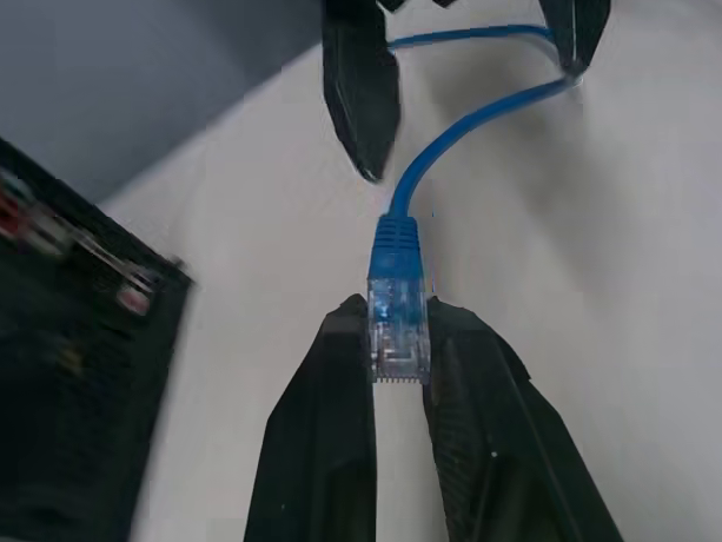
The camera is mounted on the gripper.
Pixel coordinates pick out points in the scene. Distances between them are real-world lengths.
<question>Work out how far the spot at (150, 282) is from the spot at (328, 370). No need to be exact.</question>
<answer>10 inches</answer>
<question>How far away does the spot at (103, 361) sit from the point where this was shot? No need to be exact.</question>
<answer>9 inches</answer>
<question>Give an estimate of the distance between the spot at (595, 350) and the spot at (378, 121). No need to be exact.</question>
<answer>4 inches</answer>
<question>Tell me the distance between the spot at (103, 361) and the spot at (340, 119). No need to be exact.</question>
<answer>7 inches</answer>
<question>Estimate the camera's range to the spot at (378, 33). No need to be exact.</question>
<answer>6 inches</answer>
